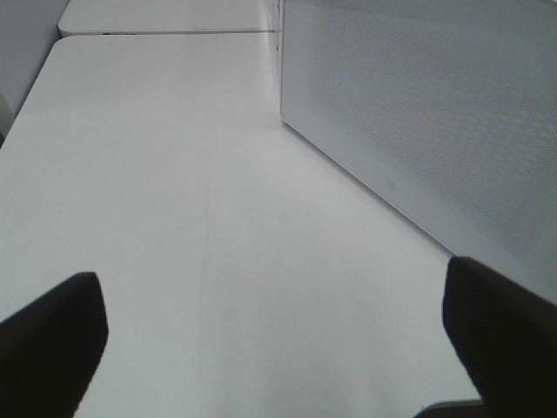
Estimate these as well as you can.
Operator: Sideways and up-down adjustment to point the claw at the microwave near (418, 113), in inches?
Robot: right 4.8, up 0.1
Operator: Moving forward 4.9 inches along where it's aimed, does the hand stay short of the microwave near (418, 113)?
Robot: Yes.
